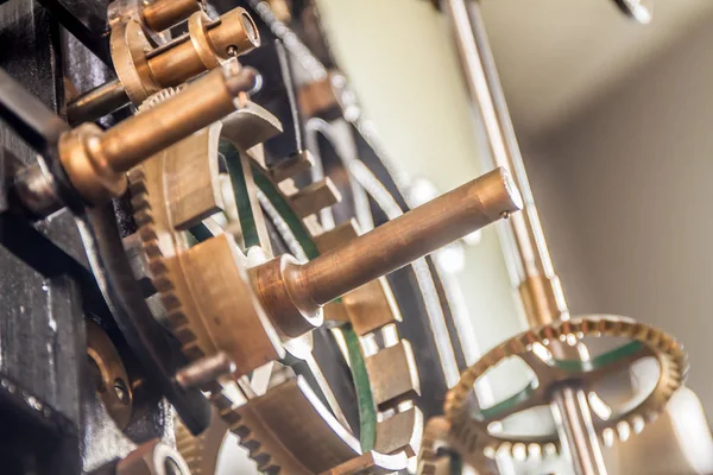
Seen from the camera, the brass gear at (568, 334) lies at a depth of 84 centimetres.
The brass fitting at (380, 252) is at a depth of 65 centimetres.
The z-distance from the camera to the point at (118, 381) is 69 centimetres.
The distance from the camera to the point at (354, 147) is 108 centimetres.
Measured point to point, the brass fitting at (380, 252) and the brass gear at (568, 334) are 22 centimetres apart.
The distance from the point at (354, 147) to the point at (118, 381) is 43 centimetres.
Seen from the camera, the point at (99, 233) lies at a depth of 65 centimetres.
